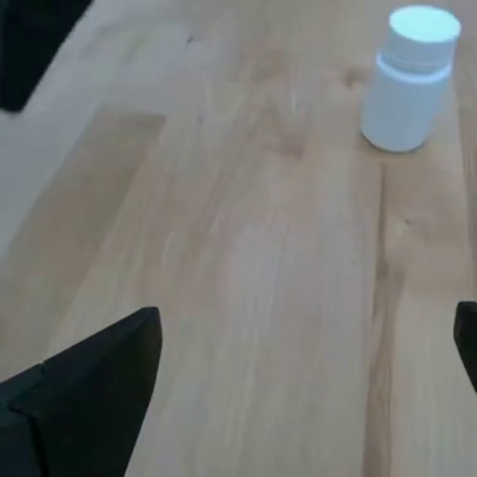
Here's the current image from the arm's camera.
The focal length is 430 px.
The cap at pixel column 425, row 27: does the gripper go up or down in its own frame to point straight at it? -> up
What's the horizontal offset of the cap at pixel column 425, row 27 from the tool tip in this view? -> right: 69 mm
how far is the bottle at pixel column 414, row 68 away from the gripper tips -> 165 mm
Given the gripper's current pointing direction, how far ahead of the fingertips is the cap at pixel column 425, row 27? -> 139 mm
